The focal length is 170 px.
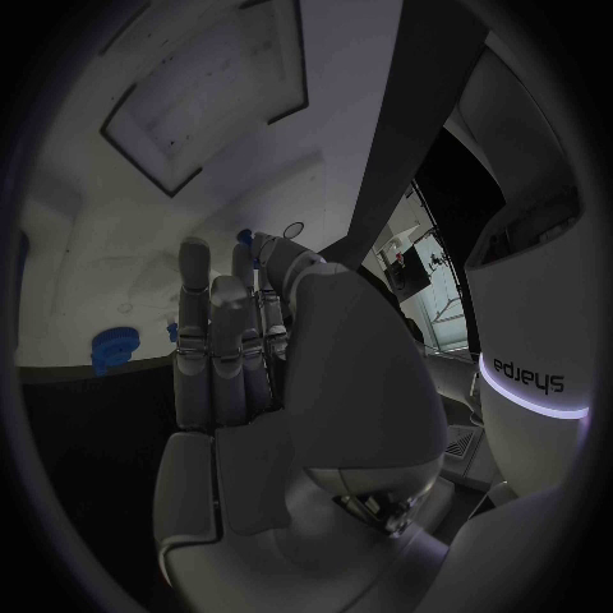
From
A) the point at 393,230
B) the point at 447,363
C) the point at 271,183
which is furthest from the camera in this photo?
the point at 393,230

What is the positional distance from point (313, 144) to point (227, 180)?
0.055m

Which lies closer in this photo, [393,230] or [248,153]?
[248,153]

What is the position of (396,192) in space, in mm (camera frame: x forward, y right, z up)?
(209, 138, 134)

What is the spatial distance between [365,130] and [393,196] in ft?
0.518

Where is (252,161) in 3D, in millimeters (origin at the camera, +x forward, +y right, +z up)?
(82, -28, 66)

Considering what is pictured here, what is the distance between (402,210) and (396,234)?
0.264 meters

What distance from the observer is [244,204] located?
0.341 feet

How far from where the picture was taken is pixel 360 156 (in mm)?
117

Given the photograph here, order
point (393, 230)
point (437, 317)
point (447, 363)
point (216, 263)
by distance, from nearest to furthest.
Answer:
1. point (216, 263)
2. point (447, 363)
3. point (393, 230)
4. point (437, 317)

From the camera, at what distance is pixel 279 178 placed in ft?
0.327

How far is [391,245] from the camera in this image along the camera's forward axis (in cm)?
158.8

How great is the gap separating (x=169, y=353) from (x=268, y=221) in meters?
0.298

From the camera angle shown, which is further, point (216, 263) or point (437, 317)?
point (437, 317)

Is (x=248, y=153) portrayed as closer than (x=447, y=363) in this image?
Yes

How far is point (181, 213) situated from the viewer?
0.085 m

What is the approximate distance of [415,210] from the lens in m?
2.293

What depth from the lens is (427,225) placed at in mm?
2302

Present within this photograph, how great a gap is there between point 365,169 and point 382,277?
1673 millimetres

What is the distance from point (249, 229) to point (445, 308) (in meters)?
4.308

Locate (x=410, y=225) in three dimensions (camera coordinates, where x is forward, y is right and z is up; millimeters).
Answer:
(1458, 1091, 649)

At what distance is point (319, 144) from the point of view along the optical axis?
91mm

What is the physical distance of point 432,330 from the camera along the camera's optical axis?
11.476ft
